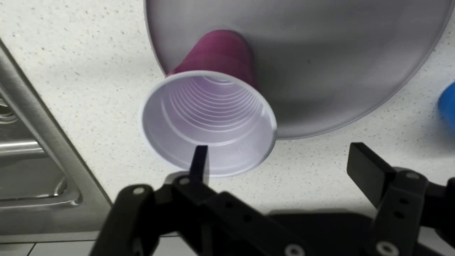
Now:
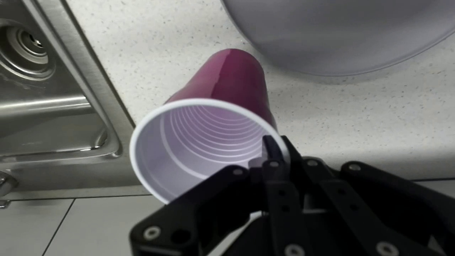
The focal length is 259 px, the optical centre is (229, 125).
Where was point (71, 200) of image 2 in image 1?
[32, 245]
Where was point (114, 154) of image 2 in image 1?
[74, 202]
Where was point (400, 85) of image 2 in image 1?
[342, 144]
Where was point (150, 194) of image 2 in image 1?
hidden
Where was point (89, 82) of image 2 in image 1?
[45, 139]
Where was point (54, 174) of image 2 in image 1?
[14, 220]
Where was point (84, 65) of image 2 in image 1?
[40, 124]
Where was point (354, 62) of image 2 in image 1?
[294, 127]
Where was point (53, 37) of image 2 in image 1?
[8, 100]
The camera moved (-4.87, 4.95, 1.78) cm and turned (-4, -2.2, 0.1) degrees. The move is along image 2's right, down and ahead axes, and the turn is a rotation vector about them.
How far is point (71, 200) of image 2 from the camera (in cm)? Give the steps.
Same point in image 1: (32, 245)
Lens distortion: small
Without the rotation = (32, 245) rotated by (4, 2.2, -0.1) degrees = (53, 221)
Disparity in y = 221 − 200 = 21 px
Pixels from centre = 221 − 125 = 96 px
Depth = (focal length × move down − pixels from centre × move ahead) / disparity = (259 × 4.95 − 96 × 1.78) / 21 = (1282.05 − 170.88) / 21 = 1111.17 / 21 = 52.9 cm
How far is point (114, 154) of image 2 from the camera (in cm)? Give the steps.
Same point in image 1: (74, 202)
Lens distortion: small
Without the rotation = (74, 202) rotated by (4, 2.2, -0.1) degrees = (90, 182)
Disparity in y = 182 − 154 = 28 px
Pixels from centre = 182 − 125 = 57 px
Depth = (focal length × move down − pixels from centre × move ahead) / disparity = (259 × 4.95 − 57 × 1.78) / 28 = (1282.05 − 101.46) / 28 = 1180.59 / 28 = 42.2 cm
